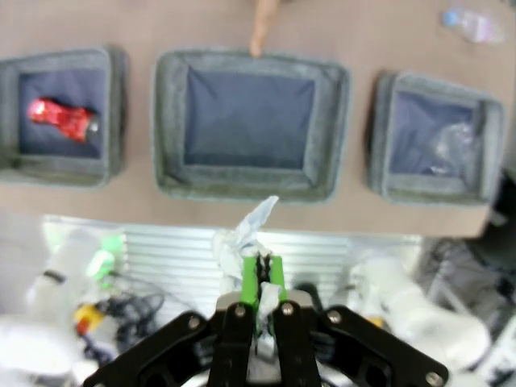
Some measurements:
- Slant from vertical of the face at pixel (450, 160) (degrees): 87°
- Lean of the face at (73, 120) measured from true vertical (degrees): 74°
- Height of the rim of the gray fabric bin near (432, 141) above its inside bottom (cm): 7.4 centimeters
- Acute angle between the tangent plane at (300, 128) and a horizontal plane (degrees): 2°
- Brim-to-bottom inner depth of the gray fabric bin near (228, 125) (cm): 7.0 centimeters
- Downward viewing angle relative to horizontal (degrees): 69°
